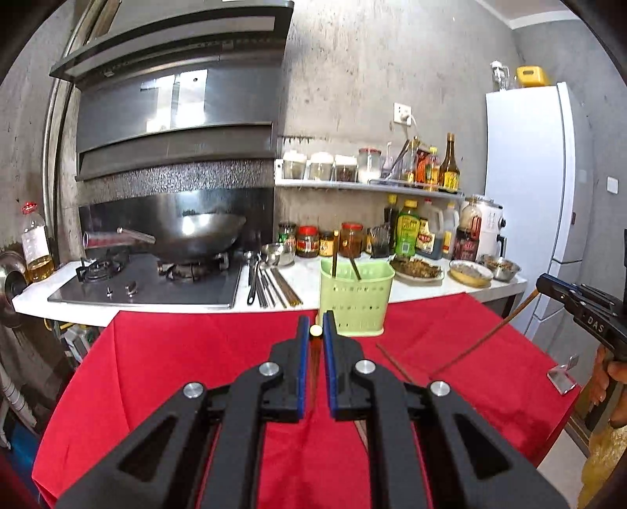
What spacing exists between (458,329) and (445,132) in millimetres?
916

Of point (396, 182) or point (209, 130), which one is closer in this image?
point (209, 130)

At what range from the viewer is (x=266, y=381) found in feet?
0.232

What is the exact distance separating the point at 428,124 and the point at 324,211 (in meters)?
0.633

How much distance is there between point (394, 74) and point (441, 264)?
847 millimetres

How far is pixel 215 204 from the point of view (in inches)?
32.93

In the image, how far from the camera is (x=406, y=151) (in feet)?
2.665

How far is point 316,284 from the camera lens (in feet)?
2.314

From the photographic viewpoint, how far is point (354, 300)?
0.442 metres

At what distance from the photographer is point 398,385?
67 millimetres

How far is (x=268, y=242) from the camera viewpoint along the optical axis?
3.026 ft

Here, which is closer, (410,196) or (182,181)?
(182,181)

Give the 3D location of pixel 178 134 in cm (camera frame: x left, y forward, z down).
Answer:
(48.5, 68.2, -46.8)

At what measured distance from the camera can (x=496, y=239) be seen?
2.849 feet

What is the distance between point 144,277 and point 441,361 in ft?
2.729

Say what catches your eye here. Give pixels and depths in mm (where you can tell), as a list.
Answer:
- brown chopstick (315,331)
- gas stove (156,282): 611 mm
- red cloth (195,364): 357 mm
- pale green utensil holder (354,297): 439 mm
- white counter (412,292): 666 mm
- white fridge (528,195)

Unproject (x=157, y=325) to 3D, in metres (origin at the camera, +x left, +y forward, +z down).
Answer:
(0.341, 0.440, 0.135)

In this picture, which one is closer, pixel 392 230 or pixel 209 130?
pixel 209 130
